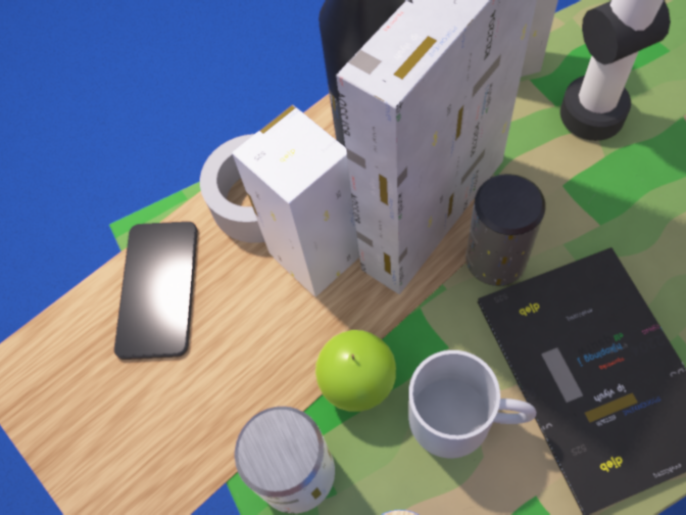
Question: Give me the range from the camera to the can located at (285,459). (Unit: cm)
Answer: The depth of the can located at (285,459) is 59.1 centimeters.

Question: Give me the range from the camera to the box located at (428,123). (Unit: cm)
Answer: The depth of the box located at (428,123) is 55.2 centimeters.

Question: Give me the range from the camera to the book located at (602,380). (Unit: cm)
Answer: The depth of the book located at (602,380) is 69.9 centimeters.

